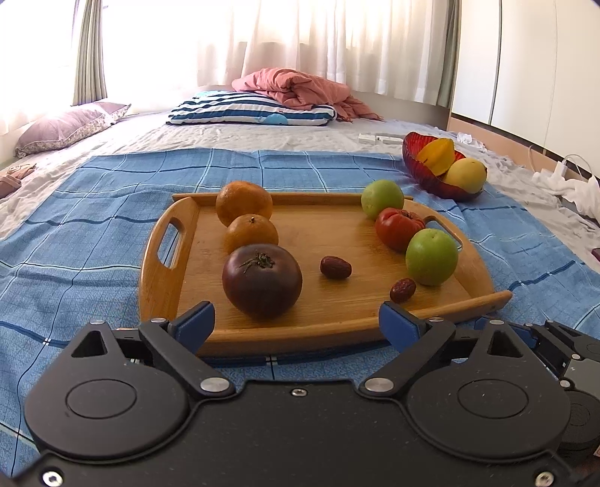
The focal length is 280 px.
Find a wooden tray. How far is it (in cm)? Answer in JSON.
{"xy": [338, 326], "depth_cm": 19.7}
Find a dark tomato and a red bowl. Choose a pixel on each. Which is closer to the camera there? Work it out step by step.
Dark tomato: at (261, 279), depth ~ 20.4 cm
Red bowl: at (424, 172), depth ~ 51.3 cm
Depths: 20.4 < 51.3
Closer: dark tomato
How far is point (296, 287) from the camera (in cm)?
21.7
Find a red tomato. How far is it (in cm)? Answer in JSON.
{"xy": [398, 229], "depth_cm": 30.4}
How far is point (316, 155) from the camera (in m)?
0.61
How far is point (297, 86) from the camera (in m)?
1.01
